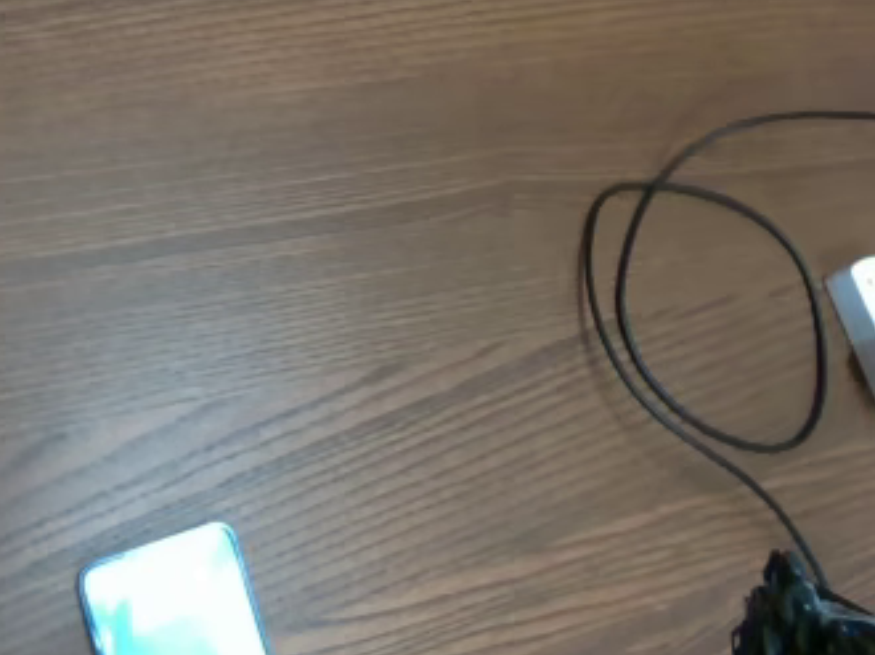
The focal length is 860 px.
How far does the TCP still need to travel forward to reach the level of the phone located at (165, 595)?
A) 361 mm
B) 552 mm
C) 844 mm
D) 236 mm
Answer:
D)
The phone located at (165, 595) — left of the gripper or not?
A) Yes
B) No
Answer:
A)
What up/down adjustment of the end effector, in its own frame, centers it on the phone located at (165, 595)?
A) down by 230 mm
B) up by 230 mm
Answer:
A)
